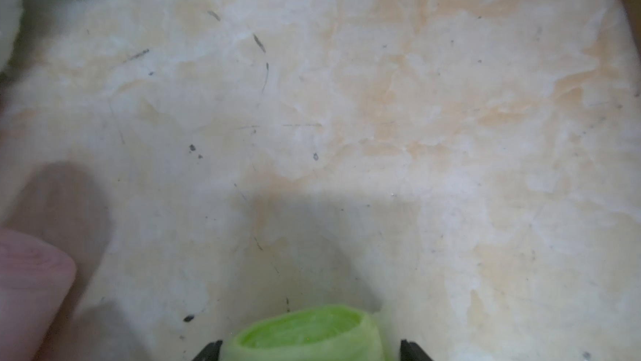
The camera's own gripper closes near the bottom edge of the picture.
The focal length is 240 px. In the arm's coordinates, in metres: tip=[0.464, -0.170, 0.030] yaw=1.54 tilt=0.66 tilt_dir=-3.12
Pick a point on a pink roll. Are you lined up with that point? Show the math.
Pink roll: at (39, 274)
Spot straight below the gripper: (317, 344)
Error right in the image ≈ -0.111 m
Error up in the image ≈ 0.030 m
Image right, in the arm's axes = (cos(yaw), sin(yaw)) = (cos(1.54), sin(1.54)) = (0.031, 1.000)
Image up, in the arm's axes = (-sin(yaw), cos(yaw)) = (-1.000, 0.031)
Move = error right · image right + error up · image up = -0.111 · (0.031, 1.000) + 0.030 · (-1.000, 0.031) = (-0.033, -0.110) m
Goal = tip + move = (0.464, -0.170) + (-0.033, -0.110) = (0.431, -0.280) m
Length of the move = √((-0.033)² + (-0.110)²) = 0.115 m
Lined up (within 0.02 m)? 0.115 ≥ 0.02, so no
